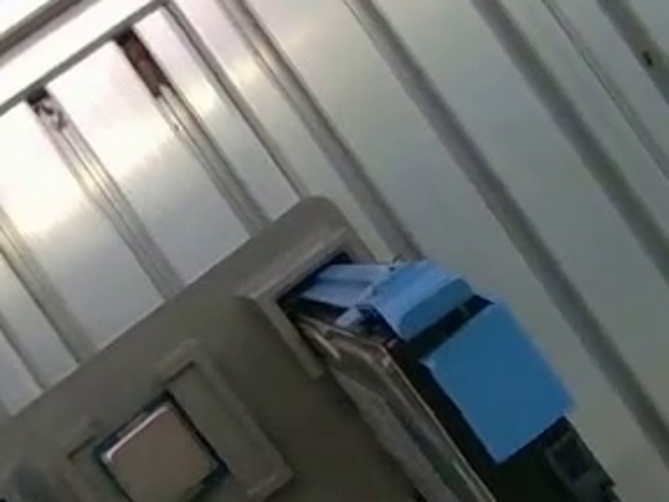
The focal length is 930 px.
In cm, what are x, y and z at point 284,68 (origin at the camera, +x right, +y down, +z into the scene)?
(-1.9, -6.9, 35.1)

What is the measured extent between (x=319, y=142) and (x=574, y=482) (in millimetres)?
183

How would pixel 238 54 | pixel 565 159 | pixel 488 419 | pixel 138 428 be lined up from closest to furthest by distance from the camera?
pixel 488 419 < pixel 138 428 < pixel 238 54 < pixel 565 159

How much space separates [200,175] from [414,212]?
3.21 inches

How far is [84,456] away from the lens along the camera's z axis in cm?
31.5

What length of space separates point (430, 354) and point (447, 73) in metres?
0.19

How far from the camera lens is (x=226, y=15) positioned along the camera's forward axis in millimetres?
347

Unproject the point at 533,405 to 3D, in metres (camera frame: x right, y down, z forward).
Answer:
(0.039, 0.031, 0.195)

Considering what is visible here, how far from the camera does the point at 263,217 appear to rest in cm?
34.7

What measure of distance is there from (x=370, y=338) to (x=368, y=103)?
0.17m

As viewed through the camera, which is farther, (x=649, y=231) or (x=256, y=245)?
(x=649, y=231)

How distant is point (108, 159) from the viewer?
0.34 meters

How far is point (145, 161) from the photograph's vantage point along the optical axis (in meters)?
0.34

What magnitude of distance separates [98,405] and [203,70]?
130mm

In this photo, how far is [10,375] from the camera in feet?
1.07

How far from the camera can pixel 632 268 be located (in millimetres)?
374

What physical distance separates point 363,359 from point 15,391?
16.7 centimetres

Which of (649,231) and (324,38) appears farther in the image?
(649,231)

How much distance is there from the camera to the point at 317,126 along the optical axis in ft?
1.16

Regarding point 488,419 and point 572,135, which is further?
point 572,135

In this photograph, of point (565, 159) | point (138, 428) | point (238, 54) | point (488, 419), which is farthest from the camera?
point (565, 159)

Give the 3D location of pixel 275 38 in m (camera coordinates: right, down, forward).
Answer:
(-0.023, -0.080, 0.349)

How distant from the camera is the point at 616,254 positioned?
37.3 cm
